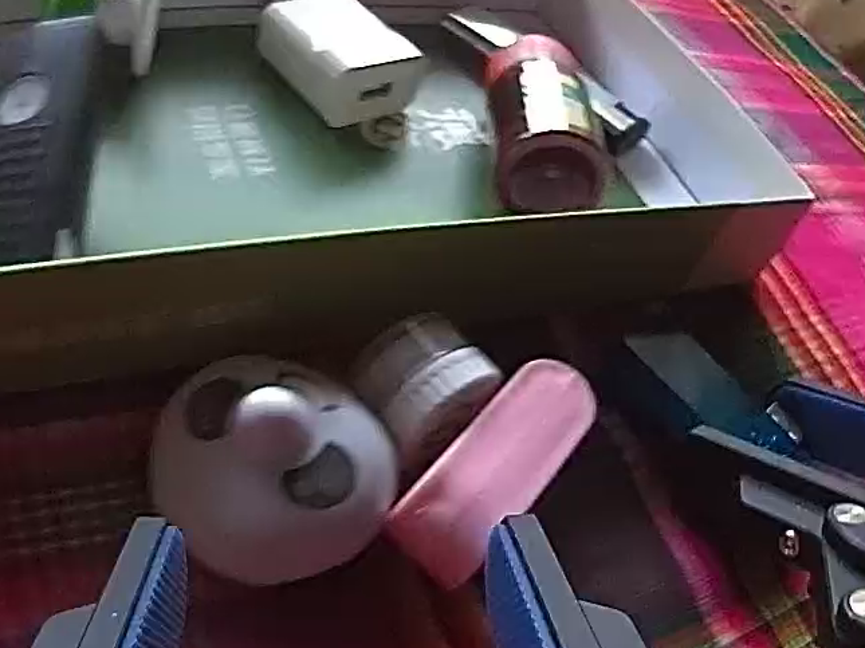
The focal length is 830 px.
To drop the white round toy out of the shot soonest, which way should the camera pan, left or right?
Right.

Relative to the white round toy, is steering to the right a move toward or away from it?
Away from.

